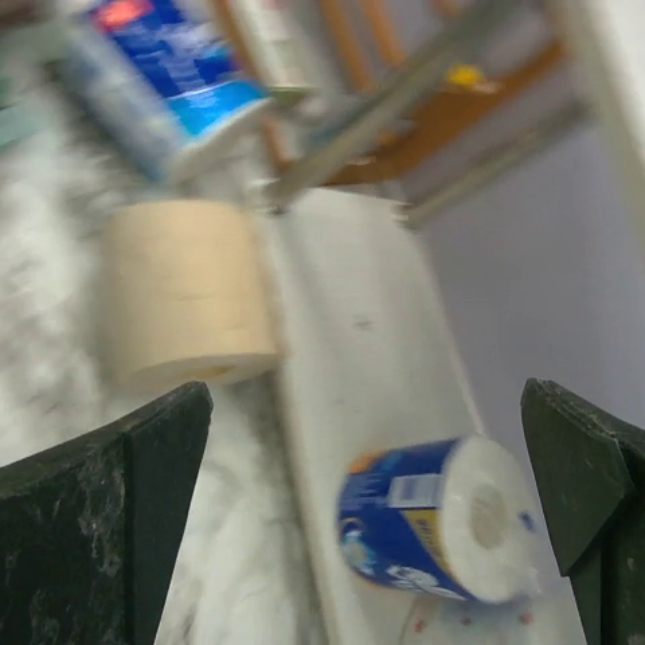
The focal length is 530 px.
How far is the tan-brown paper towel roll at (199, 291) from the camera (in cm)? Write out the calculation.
Physical size ~ 10.3 cm
Edge pixels: (107, 301), (269, 284)
Apparent size = sqrt((269 - 107)**2 + (301 - 284)**2) = 163 px
Depth = focal length * physical size / apparent size = 530 * 10.3 / 163 = 33.5 cm
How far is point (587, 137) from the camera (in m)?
0.490
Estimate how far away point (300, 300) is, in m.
0.427
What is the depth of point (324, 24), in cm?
62.9
